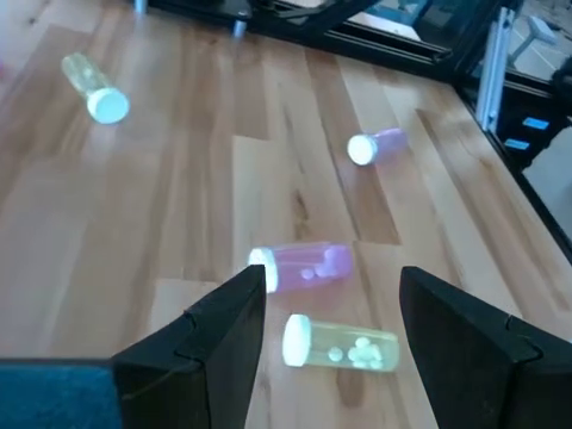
**Question:** Considering only straight-line distance, is the pink bottle at column 306, row 266 within 7 centimetres of the gripper's fingertips?
(a) Yes
(b) No
**Answer:** (b) No

**Question:** Relative to where the yellow bottle at column 107, row 103 is in the frame, is the pink bottle at column 306, row 266 up or down?
(a) up
(b) down
**Answer:** (b) down

**Question:** The yellow bottle at column 107, row 103 is the target. Which way does the pink bottle at column 306, row 266 have to move in the image to reach it, right or left?
(a) left
(b) right
**Answer:** (a) left

